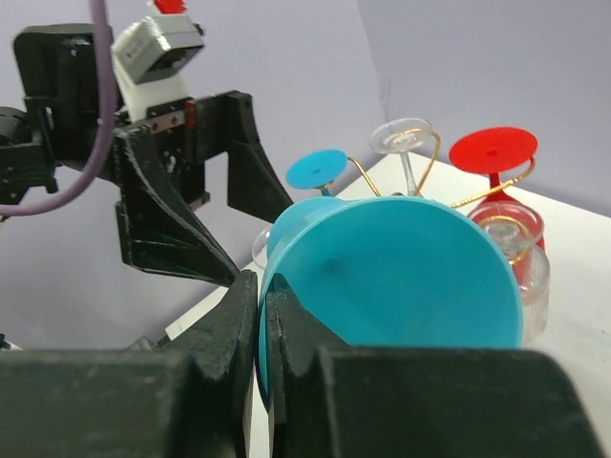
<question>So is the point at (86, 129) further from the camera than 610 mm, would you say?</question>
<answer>No</answer>
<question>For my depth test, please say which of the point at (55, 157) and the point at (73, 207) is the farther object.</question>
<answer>The point at (73, 207)</answer>
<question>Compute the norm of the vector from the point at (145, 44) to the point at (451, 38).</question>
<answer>656 mm</answer>
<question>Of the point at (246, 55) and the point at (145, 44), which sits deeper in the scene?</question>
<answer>The point at (246, 55)</answer>
